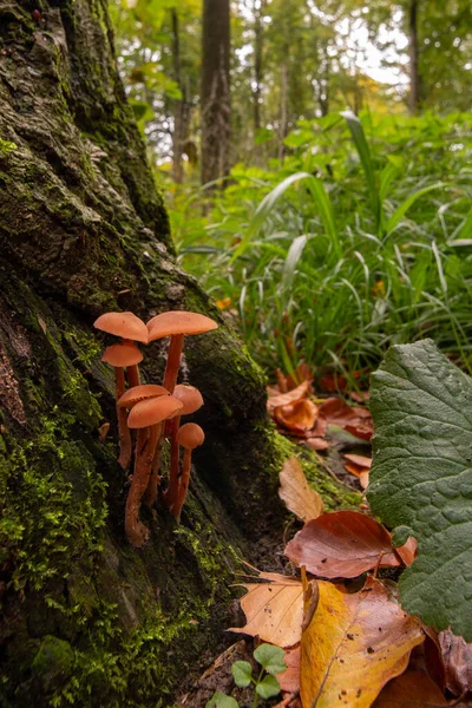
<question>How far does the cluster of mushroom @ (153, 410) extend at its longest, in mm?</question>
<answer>Maybe 83 mm.</answer>
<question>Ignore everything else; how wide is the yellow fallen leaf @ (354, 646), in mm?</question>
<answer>Around 47 mm across.</answer>
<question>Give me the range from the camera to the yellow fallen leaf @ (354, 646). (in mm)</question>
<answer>I'd estimate 245 mm.</answer>
